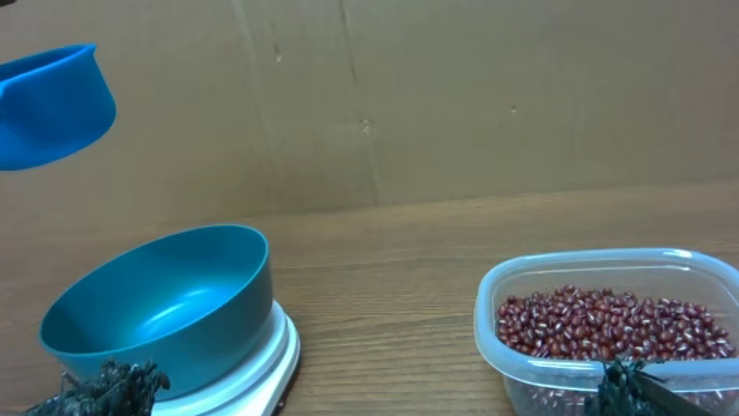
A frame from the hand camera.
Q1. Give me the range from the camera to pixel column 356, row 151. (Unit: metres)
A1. 0.632 metres

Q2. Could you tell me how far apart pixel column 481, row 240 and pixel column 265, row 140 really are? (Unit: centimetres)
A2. 33.4 centimetres

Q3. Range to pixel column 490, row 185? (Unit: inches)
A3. 24.0 inches

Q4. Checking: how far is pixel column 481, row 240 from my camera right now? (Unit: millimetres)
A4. 509 millimetres

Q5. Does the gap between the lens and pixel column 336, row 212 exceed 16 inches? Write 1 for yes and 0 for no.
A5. 1

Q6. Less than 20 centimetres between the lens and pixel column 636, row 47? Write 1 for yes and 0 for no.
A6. 0

